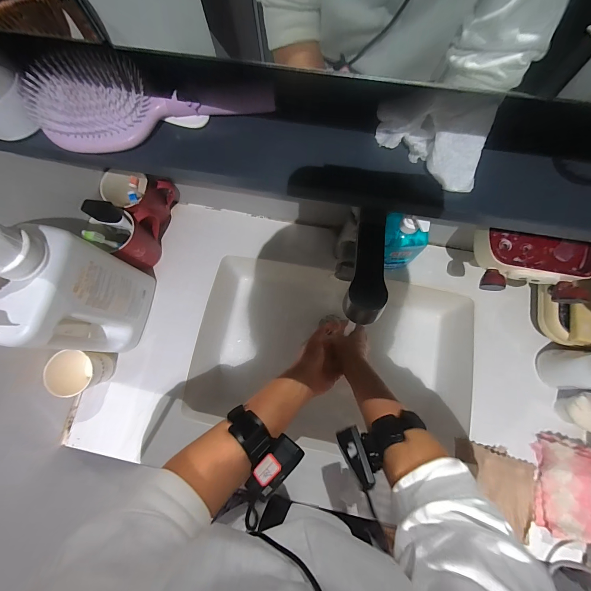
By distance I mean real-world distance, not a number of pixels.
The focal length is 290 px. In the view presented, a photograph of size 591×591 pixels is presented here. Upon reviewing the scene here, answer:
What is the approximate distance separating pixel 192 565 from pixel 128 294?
0.395 m

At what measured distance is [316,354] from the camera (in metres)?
0.443

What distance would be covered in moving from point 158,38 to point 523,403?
0.987m

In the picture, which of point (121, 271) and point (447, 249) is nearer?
point (121, 271)

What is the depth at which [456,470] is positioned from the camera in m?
0.311

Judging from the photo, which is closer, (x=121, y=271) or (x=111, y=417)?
(x=121, y=271)

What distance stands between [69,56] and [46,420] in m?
0.522

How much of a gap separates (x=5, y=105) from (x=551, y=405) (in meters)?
0.845

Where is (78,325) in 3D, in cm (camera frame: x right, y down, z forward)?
(-39.7, 5.4, 53.4)

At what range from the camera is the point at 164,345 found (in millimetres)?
565

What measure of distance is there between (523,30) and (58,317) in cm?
68.1

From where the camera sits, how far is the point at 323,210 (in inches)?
22.47

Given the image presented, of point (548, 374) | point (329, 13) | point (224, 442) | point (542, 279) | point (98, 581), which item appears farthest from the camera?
point (548, 374)

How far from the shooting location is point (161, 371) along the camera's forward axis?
553 mm

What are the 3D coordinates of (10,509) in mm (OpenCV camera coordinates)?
(-438, 329, 448)

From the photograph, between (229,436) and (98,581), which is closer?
(98,581)

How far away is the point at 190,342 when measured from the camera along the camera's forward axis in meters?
0.562

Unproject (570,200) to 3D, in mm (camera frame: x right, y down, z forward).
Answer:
(334, -115, 355)

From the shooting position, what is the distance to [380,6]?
425 mm

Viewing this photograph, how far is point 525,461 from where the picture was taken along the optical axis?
0.497m

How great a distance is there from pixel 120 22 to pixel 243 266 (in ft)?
1.503

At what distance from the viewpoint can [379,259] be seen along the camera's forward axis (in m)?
0.320

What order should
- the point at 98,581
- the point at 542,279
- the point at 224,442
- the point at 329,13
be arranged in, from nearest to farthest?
1. the point at 98,581
2. the point at 224,442
3. the point at 542,279
4. the point at 329,13
